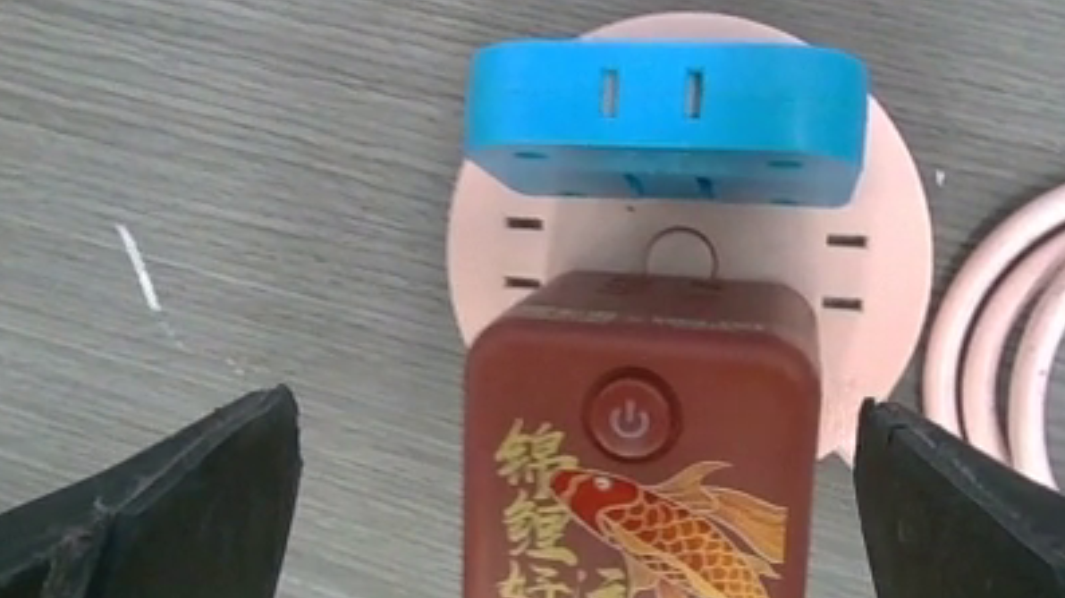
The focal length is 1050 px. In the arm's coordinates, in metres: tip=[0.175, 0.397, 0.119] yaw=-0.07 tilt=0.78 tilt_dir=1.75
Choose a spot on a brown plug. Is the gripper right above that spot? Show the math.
Brown plug: at (642, 467)
Where the gripper would land: (592, 411)
Gap right in the image ≈ 0.008 m
Gap up in the image ≈ -0.008 m
Image right, in the arm's axes = (cos(yaw), sin(yaw)) = (cos(-0.07), sin(-0.07)) = (0.998, -0.070)
Image up, in the arm's axes = (-sin(yaw), cos(yaw)) = (0.070, 0.998)
Move = gap right × image right + gap up × image up = 0.008 × (0.998, -0.070) + (-0.008) × (0.070, 0.998) = (0.007, -0.009) m
Goal = tip + move = (0.175, 0.397) + (0.007, -0.009) = (0.182, 0.388) m
Length of the move = √(0.007² + (-0.009)²) = 0.011 m
Lined up (within 0.02 m)? 0.011 < 0.02, so yes
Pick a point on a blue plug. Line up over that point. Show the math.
Blue plug: at (663, 127)
Where the gripper would land: (592, 411)
Gap right in the image ≈ 0.010 m
Gap up in the image ≈ 0.043 m
Image right, in the arm's axes = (cos(yaw), sin(yaw)) = (cos(-0.07), sin(-0.07)) = (0.998, -0.070)
Image up, in the arm's axes = (-sin(yaw), cos(yaw)) = (0.070, 0.998)
Move = gap right × image right + gap up × image up = 0.010 × (0.998, -0.070) + 0.043 × (0.070, 0.998) = (0.013, 0.042) m
Goal = tip + move = (0.175, 0.397) + (0.013, 0.042) = (0.188, 0.439) m
Length of the move = √(0.013² + 0.042²) = 0.044 m
Lined up to begin with (within 0.02 m)? 0.044 ≥ 0.02, so no
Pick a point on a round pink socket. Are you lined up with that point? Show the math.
Round pink socket: at (889, 213)
Where the gripper would land: (592, 411)
Gap right in the image ≈ 0.044 m
Gap up in the image ≈ 0.029 m
Image right, in the arm's axes = (cos(yaw), sin(yaw)) = (cos(-0.07), sin(-0.07)) = (0.998, -0.070)
Image up, in the arm's axes = (-sin(yaw), cos(yaw)) = (0.070, 0.998)
Move = gap right × image right + gap up × image up = 0.044 × (0.998, -0.070) + 0.029 × (0.070, 0.998) = (0.046, 0.026) m
Goal = tip + move = (0.175, 0.397) + (0.046, 0.026) = (0.221, 0.423) m
Length of the move = √(0.046² + 0.026²) = 0.053 m
Lined up (within 0.02 m)? 0.053 ≥ 0.02, so no
